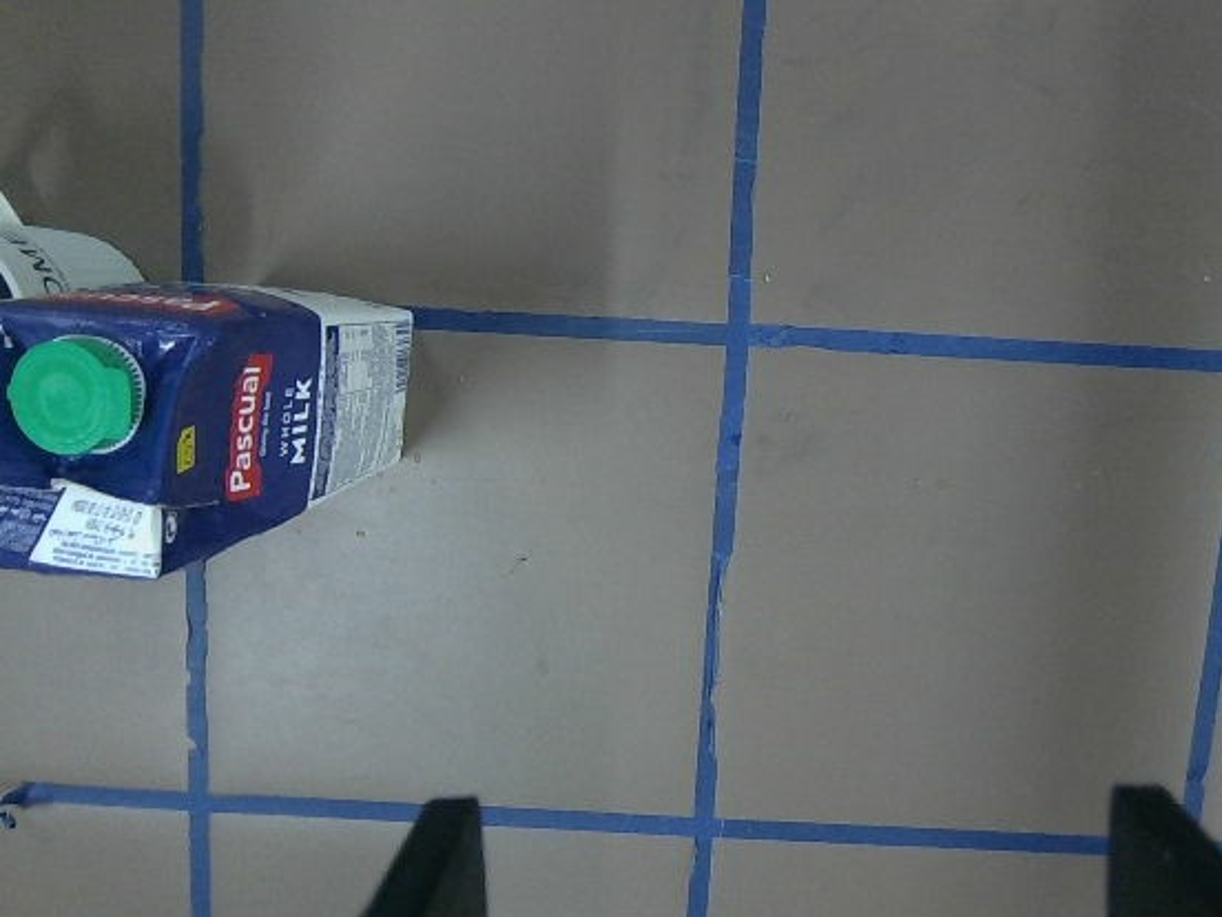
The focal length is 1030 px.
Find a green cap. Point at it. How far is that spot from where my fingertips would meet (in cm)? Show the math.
Where the fingertips would meet: pixel (788, 814), depth ~ 16.0 cm
Green cap: pixel (76, 388), depth ~ 27.1 cm
Forward = object depth - fingertip depth = 27.1 - 16.0 = 11.1 cm
Right of the fingertips ~ -18.0 cm
Down from the fingertips ~ -7.2 cm
Total distance = sqrt(forward**2 + right**2 + down**2) = sqrt(11.1**2 + (-18.0)**2 + (-7.2)**2) = 22.3 cm
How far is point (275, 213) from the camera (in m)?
0.46
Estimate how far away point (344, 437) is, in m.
0.39
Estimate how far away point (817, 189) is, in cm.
45.9
